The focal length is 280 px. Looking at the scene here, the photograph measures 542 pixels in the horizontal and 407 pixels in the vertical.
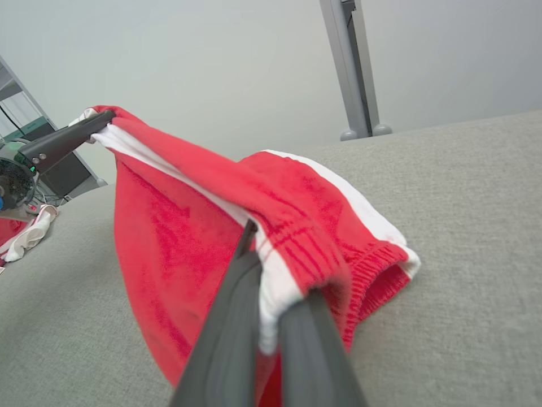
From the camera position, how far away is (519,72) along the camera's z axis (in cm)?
43.2

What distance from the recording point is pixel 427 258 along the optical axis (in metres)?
0.164

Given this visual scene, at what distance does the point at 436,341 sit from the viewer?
12.9cm

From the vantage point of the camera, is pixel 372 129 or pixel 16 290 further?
pixel 372 129

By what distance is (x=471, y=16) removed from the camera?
41.0cm

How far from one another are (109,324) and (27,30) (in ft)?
3.051

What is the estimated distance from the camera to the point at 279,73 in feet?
1.887

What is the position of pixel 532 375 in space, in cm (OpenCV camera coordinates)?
(10.8, 7.1, 10.6)

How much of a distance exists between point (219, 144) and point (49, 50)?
1.788 ft

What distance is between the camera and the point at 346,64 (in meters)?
0.527

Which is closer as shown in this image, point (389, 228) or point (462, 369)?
point (462, 369)

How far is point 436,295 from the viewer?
0.145 metres

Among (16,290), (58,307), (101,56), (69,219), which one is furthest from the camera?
(101,56)

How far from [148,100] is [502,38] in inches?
30.53

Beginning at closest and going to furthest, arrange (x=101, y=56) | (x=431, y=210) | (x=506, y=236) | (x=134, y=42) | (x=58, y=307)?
(x=506, y=236), (x=431, y=210), (x=58, y=307), (x=134, y=42), (x=101, y=56)

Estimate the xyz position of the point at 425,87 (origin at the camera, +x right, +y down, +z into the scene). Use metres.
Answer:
(0.287, -0.215, 0.499)

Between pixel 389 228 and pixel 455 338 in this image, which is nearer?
pixel 455 338

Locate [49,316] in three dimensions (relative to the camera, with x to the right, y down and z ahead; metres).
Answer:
(-0.210, 0.108, 0.257)

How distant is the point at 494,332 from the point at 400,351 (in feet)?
0.144

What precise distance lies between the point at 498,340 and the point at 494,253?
5.2 centimetres

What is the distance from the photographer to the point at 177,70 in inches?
25.73

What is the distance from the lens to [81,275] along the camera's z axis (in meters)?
0.294

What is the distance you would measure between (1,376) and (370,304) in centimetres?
30.5
